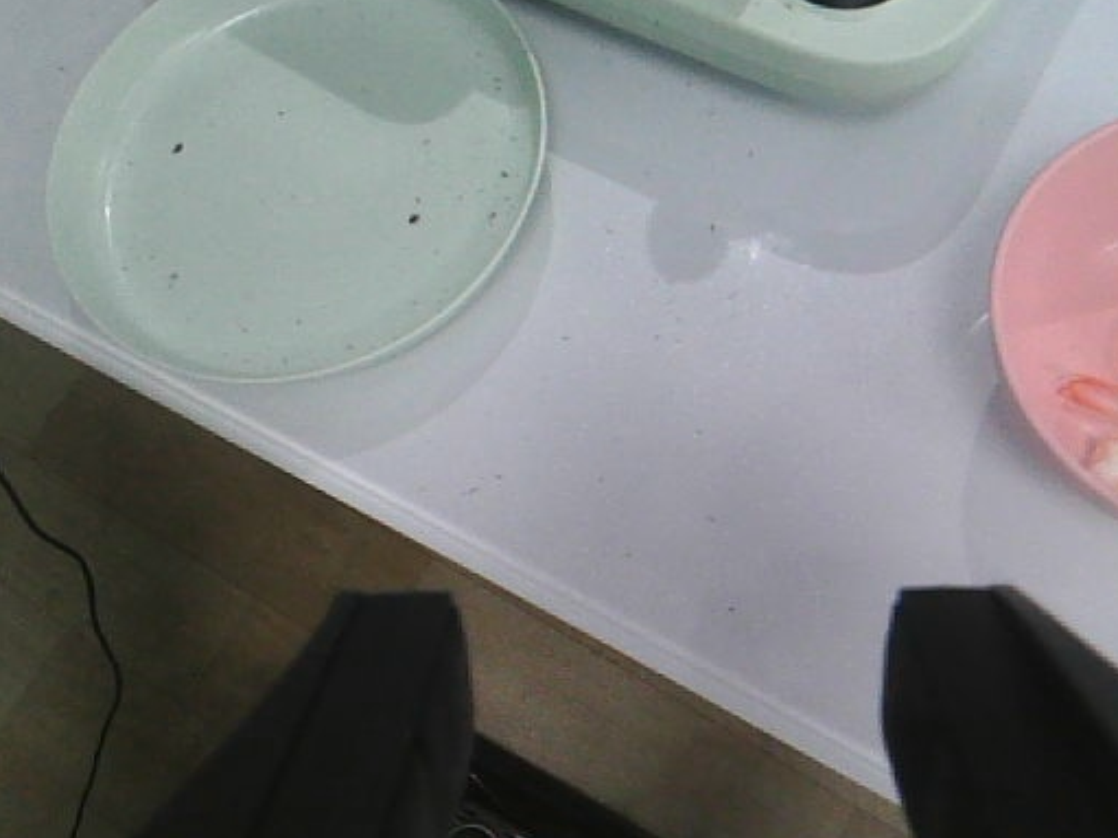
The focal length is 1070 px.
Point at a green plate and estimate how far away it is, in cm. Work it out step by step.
Location: (296, 163)
Edge pixels: (53, 159), (541, 159)
Span in pixels = 541 - 53 = 488 px
Actual span ~ 18.2 cm
Depth = focal length * actual span / span in pixels = 1070 * 18.2 / 488 = 39.9 cm
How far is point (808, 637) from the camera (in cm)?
33.4
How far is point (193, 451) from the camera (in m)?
1.229
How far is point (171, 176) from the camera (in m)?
0.413
